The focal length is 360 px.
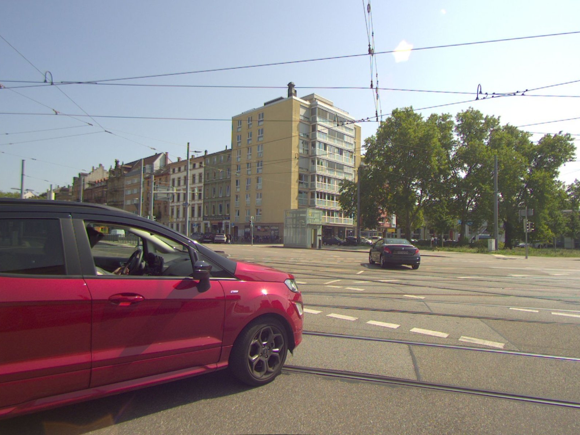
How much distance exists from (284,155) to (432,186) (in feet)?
74.3

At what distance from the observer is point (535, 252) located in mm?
35832

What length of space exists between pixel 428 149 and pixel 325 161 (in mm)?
19281

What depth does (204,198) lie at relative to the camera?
72751 millimetres

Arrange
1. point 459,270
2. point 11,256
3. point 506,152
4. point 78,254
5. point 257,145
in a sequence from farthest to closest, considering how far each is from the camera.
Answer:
point 257,145
point 506,152
point 459,270
point 78,254
point 11,256

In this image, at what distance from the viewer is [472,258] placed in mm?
22953

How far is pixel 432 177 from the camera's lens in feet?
163

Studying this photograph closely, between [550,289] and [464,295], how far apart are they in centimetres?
324

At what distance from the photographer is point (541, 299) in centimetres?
832

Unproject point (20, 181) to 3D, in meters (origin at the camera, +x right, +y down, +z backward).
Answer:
(-23.74, -3.02, -30.64)

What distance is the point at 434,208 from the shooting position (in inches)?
2038

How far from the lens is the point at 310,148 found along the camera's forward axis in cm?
6028

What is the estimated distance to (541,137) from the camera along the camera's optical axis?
5661 centimetres

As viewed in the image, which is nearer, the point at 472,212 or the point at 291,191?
the point at 472,212

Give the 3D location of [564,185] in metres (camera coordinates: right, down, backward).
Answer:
(39.57, -4.39, -53.00)

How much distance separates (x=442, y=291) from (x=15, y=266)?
8.76 m

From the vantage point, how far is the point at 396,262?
1825 cm

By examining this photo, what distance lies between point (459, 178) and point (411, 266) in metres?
41.2

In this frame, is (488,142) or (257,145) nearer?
(488,142)

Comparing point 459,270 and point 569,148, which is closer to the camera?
point 459,270

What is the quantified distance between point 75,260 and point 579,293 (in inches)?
455

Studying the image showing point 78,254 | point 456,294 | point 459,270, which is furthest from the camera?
point 459,270

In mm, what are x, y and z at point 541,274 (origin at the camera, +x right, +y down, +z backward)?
(9854, 2152, -14362)
